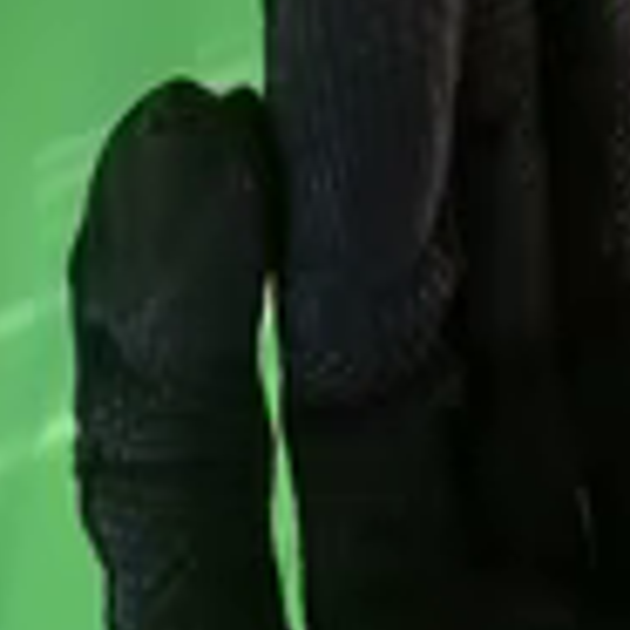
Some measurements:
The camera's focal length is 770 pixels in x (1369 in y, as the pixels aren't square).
Operator: How far away does the spot at pixel [23, 450] sit from the point where this was shot? (in meters) Answer in JSON.
Robot: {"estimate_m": 1.231}
Operator: How far from the camera would you say the spot at pixel [64, 484] is? (in meters) Answer in JSON.
Robot: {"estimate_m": 1.245}
Operator: How far away does the spot at pixel [3, 613] sit from the point where this was shot? (in meters) Answer in JSON.
Robot: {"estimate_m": 1.269}
